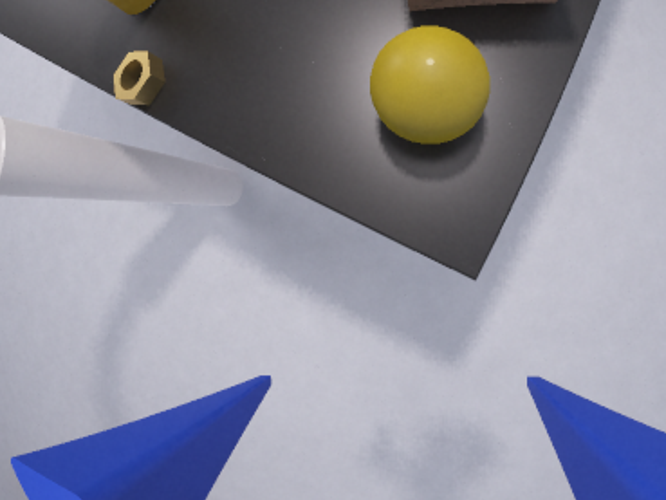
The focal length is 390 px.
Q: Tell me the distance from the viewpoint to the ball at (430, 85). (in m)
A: Around 0.165 metres
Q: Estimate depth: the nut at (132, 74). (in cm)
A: Around 27.2 centimetres
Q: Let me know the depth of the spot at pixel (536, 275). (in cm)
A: Around 77.0 centimetres
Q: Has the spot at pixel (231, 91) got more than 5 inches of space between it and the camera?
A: Yes
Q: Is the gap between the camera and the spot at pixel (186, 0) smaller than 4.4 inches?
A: No
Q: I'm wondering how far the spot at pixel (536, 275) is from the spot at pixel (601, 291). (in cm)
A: Around 17.3 centimetres
